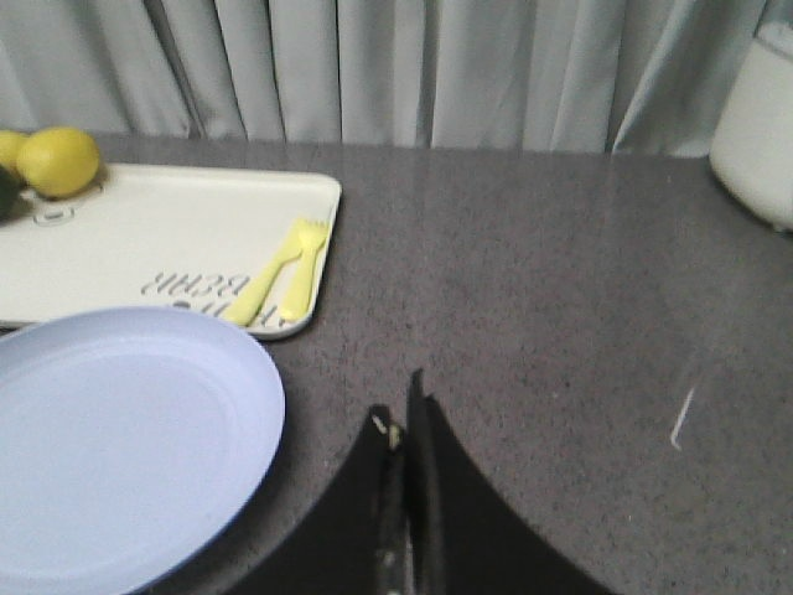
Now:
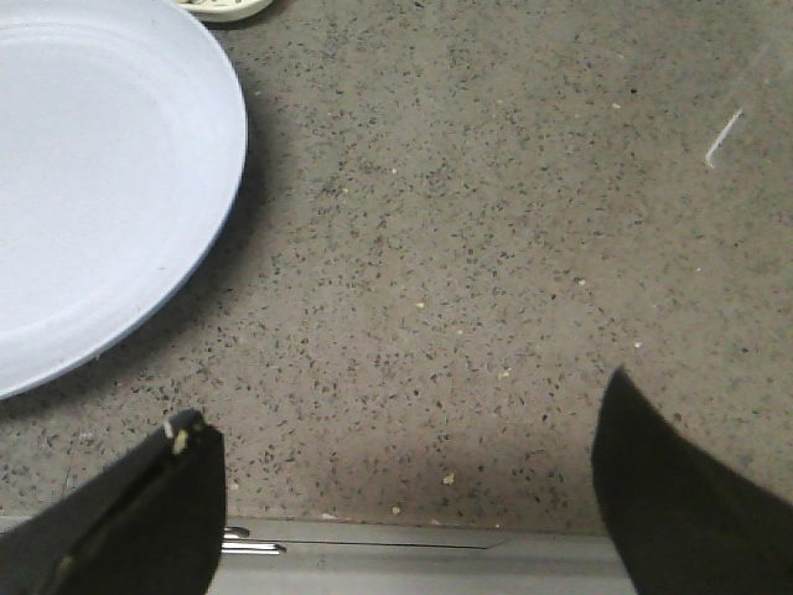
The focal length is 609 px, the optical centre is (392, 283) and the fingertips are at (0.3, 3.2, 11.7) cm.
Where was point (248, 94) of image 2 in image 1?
[283, 387]
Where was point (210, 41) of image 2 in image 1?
[260, 351]
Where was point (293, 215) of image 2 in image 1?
[311, 474]
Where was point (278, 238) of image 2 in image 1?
[299, 493]
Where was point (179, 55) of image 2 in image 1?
[237, 361]
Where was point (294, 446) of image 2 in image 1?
out of view
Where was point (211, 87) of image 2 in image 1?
[258, 383]
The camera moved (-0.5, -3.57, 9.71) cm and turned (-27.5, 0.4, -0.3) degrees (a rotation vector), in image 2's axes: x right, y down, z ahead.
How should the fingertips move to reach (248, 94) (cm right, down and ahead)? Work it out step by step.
In image 1: (283, 387)
Lens distortion: small
With the camera's turn undone = (283, 387) rotated by (27.5, -0.4, 0.3) degrees = (275, 87)
Parallax in x = 275 − 248 = 27 px
Pixels from centre = 275 − 392 = -117 px
Depth = (focal length × move right − pixels from centre × move ahead) ÷ parallax = (609 × (-0.5) − (-117) × 9.71) ÷ 27 = (-304.5 − (-1136.07)) ÷ 27 = 831.57 ÷ 27 = 30.8 cm
Right of the camera = (x − centre x) × depth ÷ focal length = (248 − 392) × 30.8 ÷ 609 = -7.3 cm
Down from the camera = (y − centre y) × depth ÷ focal length = (94 − 283) × 30.8 ÷ 609 = -9.6 cm
Offset = (right, down, depth) − fingertips = (-7.3, -9.6, 30.8) − (0.3, 3.2, 11.7) = (-7.6, -12.8, 19.1) cm
Would the fingertips close on that exact spot? no
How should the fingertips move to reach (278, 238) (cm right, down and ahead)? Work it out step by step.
In image 1: (299, 493)
Lens distortion: small
With the camera's turn undone = (299, 493) rotated by (27.5, -0.4, 0.3) degrees = (298, 192)
Parallax in y = 192 − 238 = -46 px
Pixels from centre = 192 − 283 = -91 px
Depth = (focal length × move down − pixels from centre × move ahead) ÷ parallax = (609 × (-3.57) − (-91) × 9.71) ÷ (-46) = (-2174.13 − (-883.61)) ÷ (-46) = -1290.52 ÷ (-46) = 28.1 cm
Right of the camera = (x − centre x) × depth ÷ focal length = (278 − 392) × 28.1 ÷ 609 = -5.3 cm
Down from the camera = (y − centre y) × depth ÷ focal length = (238 − 283) × 28.1 ÷ 609 = -2.1 cm
Offset = (right, down, depth) − fingertips = (-5.3, -2.1, 28.1) − (0.3, 3.2, 11.7) = (-5.6, -5.3, 16.4) cm
Would the fingertips close on that exact spot? no
